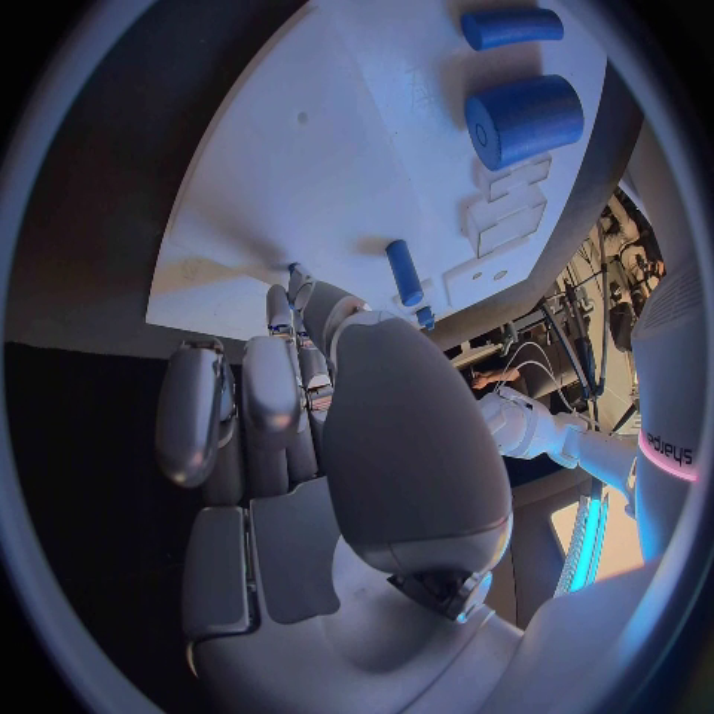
Query: Nearer to camera: the surface at (x=247, y=259), or the surface at (x=445, y=173)? Reply in plain English.
Result: Looks like the surface at (x=445, y=173).
Query: Of the surface at (x=505, y=272) and the surface at (x=219, y=170), which is a longer way from the camera? Reply in plain English.
Result: The farther one is the surface at (x=505, y=272).
Query: the camera and the surface at (x=250, y=222) more than 60 millimetres apart? Reply YES or NO.
Result: YES
Query: How far is the surface at (x=387, y=216) from where the picture was taken? Reply in plain English.
Result: I'd estimate 125 millimetres.
Query: The surface at (x=505, y=272) from the surface at (x=445, y=173), distance? Reply in plain English.
Result: Just about 201 millimetres.
